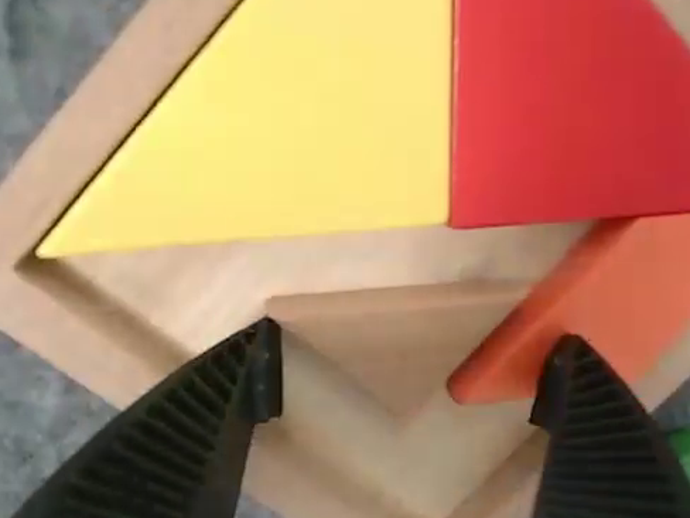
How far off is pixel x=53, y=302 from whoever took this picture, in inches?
4 inches
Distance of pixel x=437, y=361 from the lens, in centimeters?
12 centimeters
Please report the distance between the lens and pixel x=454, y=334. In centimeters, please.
12 centimeters
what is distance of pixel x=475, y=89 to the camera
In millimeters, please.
108 millimeters
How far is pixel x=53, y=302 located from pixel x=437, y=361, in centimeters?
7 centimeters
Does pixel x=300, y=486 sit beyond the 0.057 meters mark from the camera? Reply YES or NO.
YES
